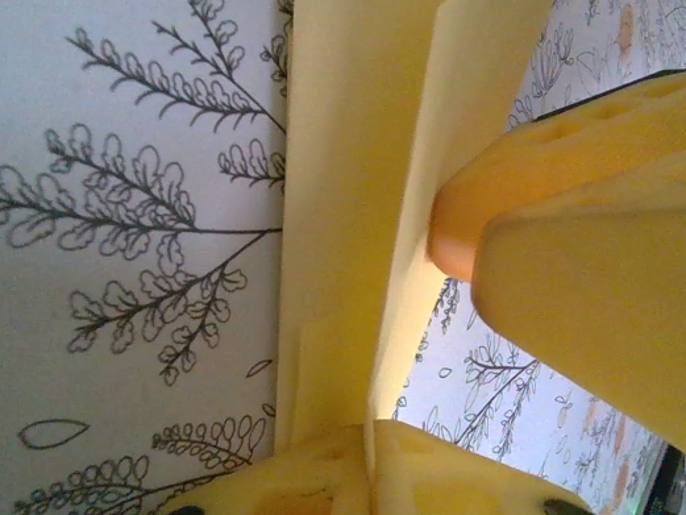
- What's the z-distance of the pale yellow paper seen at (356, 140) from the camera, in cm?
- It's roughly 8.6 cm from the lens.
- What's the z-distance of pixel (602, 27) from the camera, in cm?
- Roughly 18.4 cm.
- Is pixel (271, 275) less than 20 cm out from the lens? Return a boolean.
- true
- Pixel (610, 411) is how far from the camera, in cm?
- Approximately 25.0 cm.
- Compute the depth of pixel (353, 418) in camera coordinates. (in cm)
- Maybe 9.3 cm.
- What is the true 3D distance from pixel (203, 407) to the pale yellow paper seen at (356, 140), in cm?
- ~4.8 cm
